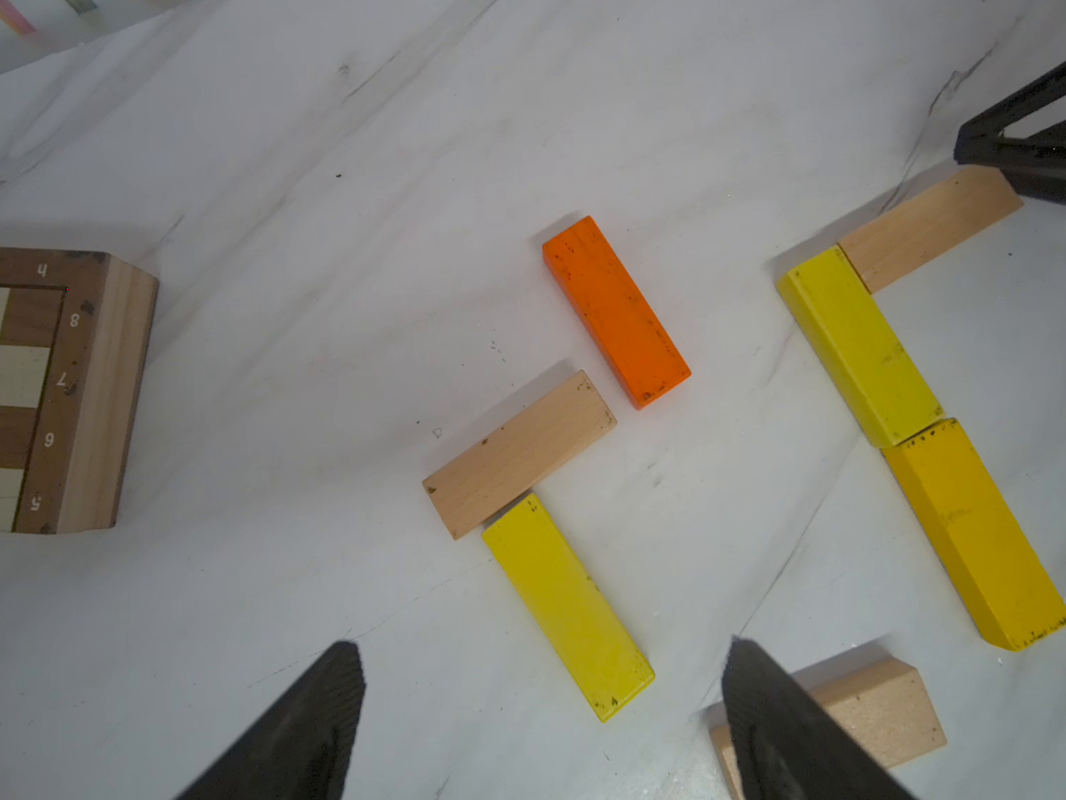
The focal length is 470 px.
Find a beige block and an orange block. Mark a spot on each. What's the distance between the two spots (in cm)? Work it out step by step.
Beige block: at (518, 455), depth ≈ 21.3 cm
Orange block: at (614, 311), depth ≈ 22.2 cm
Gap across the image ≈ 7.7 cm
Depth gap = 22.2 - 21.3 = 0.9 cm
Distance = √(gap across the image² + depth gap²) = √(7.7² + 0.9²) = 7.8 cm
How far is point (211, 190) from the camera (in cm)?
25.4
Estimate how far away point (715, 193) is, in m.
0.245
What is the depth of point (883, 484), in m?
0.219
